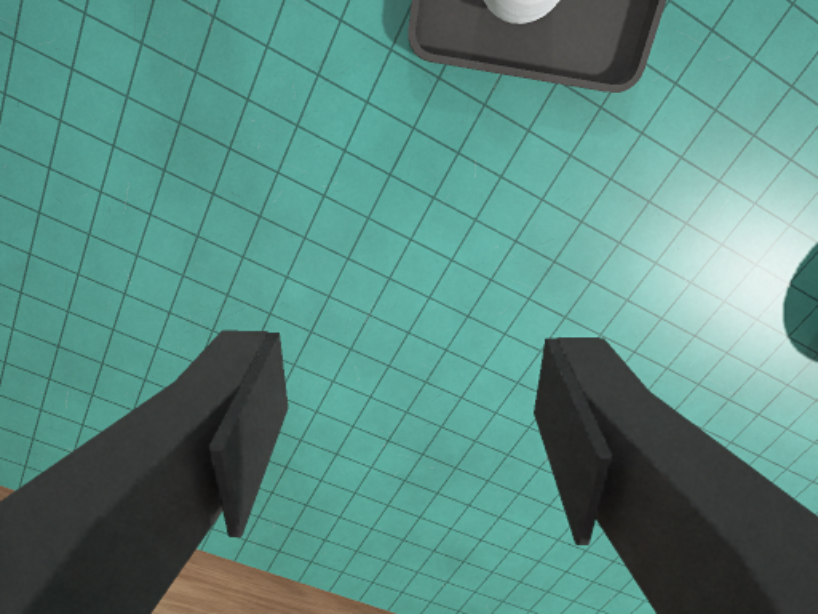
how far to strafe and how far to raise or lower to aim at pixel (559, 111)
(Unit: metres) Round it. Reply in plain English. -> Shift 0.08 m to the right and 0.03 m up.
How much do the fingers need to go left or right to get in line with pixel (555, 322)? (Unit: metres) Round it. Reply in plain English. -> From here, 0.09 m to the right.
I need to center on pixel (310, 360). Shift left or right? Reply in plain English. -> I'd say left.
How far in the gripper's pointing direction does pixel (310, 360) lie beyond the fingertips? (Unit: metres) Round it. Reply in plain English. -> Roughly 0.19 m ahead of the tips.
